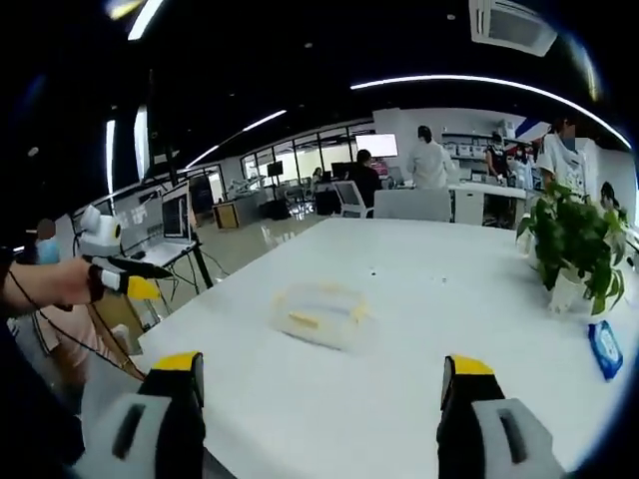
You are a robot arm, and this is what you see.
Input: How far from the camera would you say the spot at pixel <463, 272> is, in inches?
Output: About 20.6 inches from the camera.
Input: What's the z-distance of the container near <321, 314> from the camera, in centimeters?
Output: The container near <321, 314> sits about 47.9 centimeters away.
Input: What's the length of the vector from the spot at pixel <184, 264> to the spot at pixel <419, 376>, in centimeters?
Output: Just about 387.1 centimeters.
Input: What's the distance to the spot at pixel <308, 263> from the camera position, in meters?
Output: I'd say 0.747 meters.
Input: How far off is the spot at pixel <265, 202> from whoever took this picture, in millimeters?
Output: About 5291 millimeters from the camera.
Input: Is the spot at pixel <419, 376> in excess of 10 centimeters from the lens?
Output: yep
